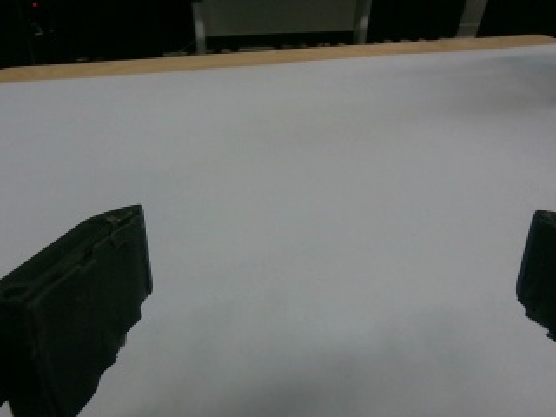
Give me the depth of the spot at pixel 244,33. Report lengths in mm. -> 1681 millimetres
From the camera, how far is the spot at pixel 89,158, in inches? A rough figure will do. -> 10 inches
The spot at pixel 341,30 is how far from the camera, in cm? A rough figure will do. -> 179 centimetres
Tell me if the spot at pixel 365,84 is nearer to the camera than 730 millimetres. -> yes
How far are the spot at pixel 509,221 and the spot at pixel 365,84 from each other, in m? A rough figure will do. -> 0.21 metres
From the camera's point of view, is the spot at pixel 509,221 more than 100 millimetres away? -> yes
